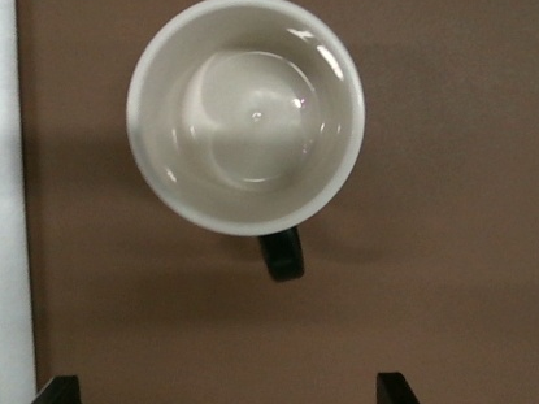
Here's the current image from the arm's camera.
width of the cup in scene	10.0 cm
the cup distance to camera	28.1 cm
